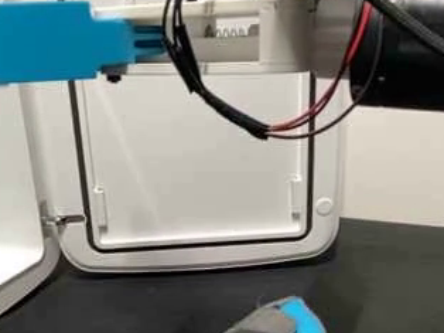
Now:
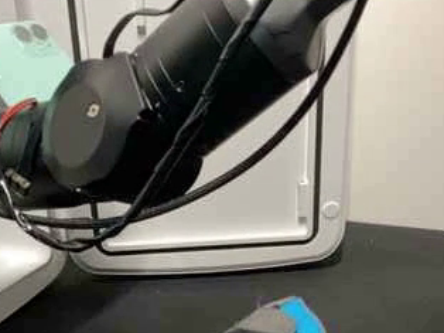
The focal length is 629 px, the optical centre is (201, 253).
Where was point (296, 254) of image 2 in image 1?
[288, 251]
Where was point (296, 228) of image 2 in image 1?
[289, 225]
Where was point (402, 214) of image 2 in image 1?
[396, 211]
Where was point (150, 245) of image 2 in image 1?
[142, 243]
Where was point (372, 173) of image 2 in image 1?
[366, 170]
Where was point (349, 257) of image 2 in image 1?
[343, 254]
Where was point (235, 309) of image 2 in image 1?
[230, 308]
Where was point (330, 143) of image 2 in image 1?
[322, 140]
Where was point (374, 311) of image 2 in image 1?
[366, 308]
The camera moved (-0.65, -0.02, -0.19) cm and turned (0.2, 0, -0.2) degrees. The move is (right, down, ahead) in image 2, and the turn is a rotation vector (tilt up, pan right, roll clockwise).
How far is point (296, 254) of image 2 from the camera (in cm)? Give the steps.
Same point in image 1: (288, 251)
Lens distortion: small
Without the rotation = (288, 251) rotated by (-0.2, 0, 0.2) degrees = (288, 253)
Disparity in x = 288 - 296 = -8 px, too small to triangulate
Depth by eye ≈ 61.5 cm
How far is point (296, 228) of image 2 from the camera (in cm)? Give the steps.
Same point in image 1: (289, 225)
Lens distortion: small
Without the rotation = (289, 225) rotated by (-0.2, 0, 0.2) degrees = (289, 228)
Disparity in x = 289 - 296 = -7 px, too small to triangulate
Depth by eye ≈ 61.7 cm
